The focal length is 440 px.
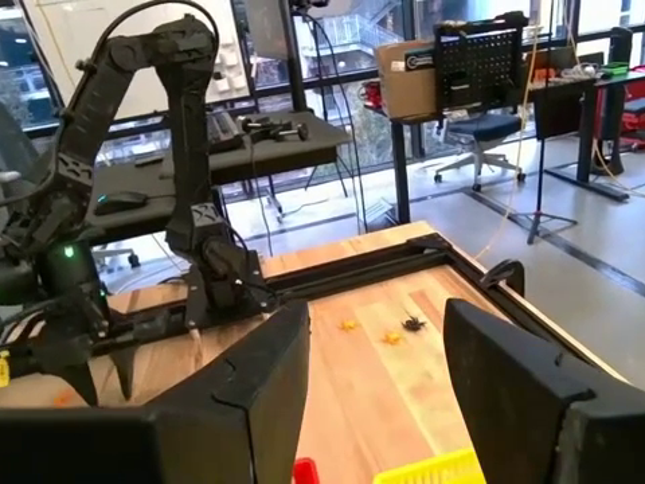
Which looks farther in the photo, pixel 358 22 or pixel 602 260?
pixel 358 22

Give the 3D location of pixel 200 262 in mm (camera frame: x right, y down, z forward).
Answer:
(-172, 30, 629)

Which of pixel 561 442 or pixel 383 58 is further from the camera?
pixel 383 58

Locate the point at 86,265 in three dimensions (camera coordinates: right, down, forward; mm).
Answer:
(-271, 27, 512)

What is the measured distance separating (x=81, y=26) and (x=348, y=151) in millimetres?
2469

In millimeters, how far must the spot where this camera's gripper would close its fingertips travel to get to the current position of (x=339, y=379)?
441

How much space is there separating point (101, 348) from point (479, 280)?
560 millimetres

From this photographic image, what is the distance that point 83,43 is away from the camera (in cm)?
271.8

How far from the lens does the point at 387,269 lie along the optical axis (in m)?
0.720

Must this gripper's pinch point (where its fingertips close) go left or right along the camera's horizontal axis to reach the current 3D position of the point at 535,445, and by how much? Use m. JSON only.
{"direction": "right", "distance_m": 0.017}

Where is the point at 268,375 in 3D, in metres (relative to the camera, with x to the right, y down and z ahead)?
(-0.008, 0.021, 0.067)

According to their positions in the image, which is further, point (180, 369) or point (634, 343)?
point (634, 343)

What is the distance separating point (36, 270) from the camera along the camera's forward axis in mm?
485

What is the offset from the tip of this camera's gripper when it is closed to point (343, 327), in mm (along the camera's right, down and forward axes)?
(15, 102, 508)

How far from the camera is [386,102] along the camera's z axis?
2.344 m

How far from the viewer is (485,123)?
10.636 ft

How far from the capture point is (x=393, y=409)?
47.0 cm

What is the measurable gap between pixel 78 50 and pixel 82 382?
9.317ft

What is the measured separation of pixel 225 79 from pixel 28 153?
4.260 feet

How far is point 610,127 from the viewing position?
10.193 ft

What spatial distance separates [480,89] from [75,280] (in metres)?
2.210

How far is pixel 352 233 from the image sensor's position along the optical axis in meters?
2.852

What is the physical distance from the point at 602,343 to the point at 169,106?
70.84 inches

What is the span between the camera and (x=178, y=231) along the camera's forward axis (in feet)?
2.029

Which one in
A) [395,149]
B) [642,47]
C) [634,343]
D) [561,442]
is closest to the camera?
[561,442]

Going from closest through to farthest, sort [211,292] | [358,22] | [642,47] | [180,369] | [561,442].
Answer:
[561,442] < [180,369] < [211,292] < [358,22] < [642,47]

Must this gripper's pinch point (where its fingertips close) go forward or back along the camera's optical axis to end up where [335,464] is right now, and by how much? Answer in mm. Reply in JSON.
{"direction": "forward", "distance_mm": 313}
